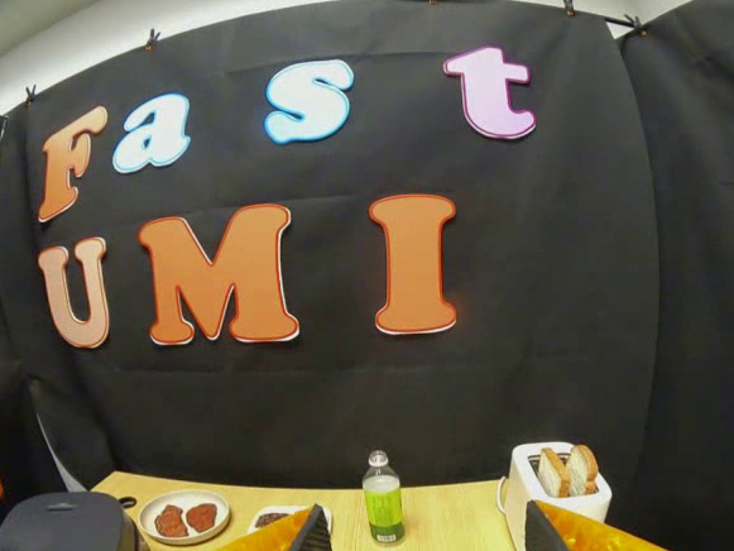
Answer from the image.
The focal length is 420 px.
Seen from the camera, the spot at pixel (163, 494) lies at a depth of 27.6 inches.
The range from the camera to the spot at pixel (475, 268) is 31.0 inches.
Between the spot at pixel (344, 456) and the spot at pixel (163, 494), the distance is 17.7 inches.
